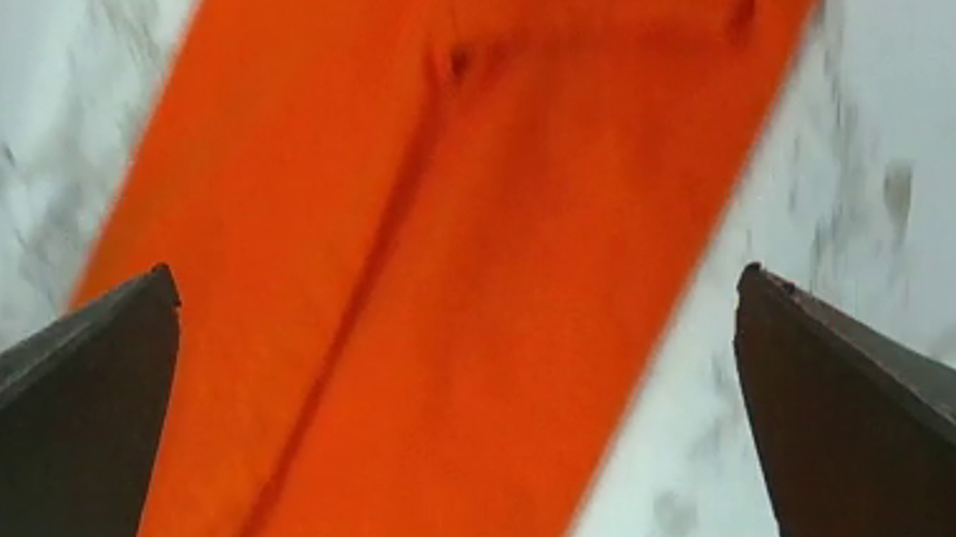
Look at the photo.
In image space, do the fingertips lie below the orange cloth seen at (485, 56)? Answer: Yes.
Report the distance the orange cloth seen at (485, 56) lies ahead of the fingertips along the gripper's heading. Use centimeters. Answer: 13.9 centimeters more.
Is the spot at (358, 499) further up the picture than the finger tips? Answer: No.
